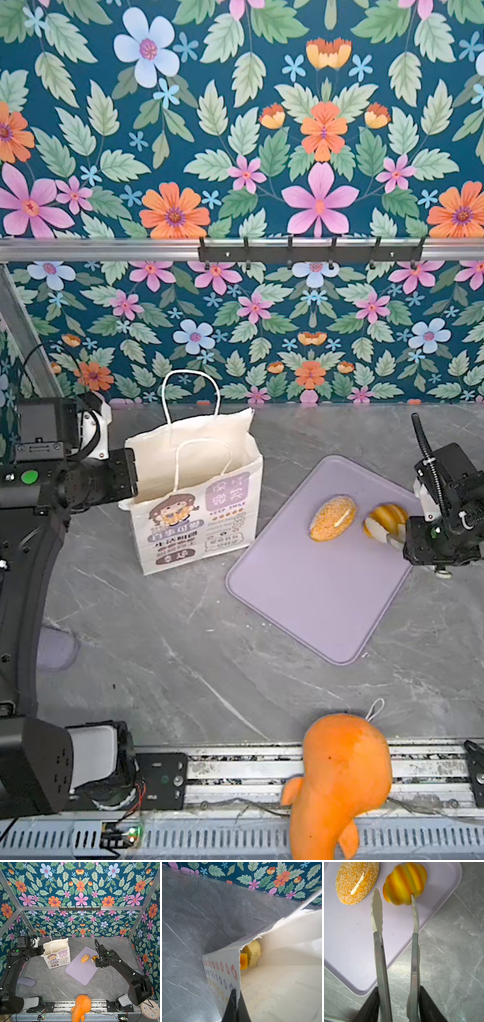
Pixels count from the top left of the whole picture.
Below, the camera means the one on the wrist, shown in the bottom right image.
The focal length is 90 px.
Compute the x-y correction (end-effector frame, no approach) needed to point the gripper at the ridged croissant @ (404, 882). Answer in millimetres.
Right by 11 mm; up by 98 mm.
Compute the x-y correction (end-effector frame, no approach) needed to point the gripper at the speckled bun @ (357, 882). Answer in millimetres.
Left by 76 mm; up by 100 mm.
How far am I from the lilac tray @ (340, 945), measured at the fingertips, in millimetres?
~222 mm.
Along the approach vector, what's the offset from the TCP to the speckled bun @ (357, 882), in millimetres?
~135 mm.
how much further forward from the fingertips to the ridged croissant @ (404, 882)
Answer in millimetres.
~108 mm.
